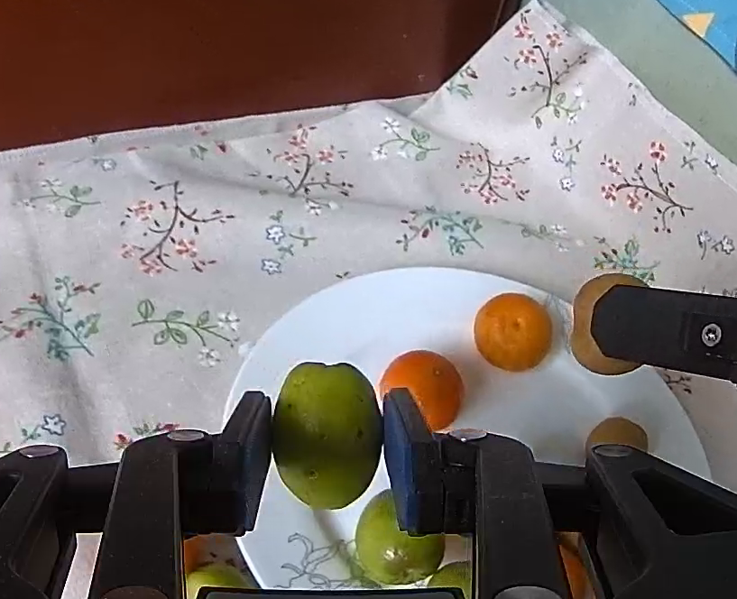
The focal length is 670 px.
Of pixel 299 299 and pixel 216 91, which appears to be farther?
pixel 216 91

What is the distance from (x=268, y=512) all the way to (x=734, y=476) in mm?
222

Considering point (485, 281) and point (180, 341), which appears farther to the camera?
point (485, 281)

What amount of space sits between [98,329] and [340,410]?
0.165m

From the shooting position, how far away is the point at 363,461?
14.4 cm

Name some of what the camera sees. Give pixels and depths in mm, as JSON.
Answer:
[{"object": "white plate", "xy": [357, 306], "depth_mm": 297}]

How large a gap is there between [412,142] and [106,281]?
0.204 metres

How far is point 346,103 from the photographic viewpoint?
40.7 centimetres

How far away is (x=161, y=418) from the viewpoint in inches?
9.78

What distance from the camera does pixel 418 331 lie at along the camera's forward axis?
0.984ft

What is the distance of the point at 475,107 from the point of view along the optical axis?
0.424m

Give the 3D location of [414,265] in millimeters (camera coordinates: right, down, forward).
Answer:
(23, -17, 342)

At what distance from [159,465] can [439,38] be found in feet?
1.214

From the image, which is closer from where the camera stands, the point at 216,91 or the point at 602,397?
the point at 602,397

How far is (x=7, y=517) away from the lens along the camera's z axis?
2.92 inches

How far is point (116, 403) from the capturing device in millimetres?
248

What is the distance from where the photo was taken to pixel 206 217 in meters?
0.319

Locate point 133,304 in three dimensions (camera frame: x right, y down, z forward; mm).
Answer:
(-102, 3, 282)
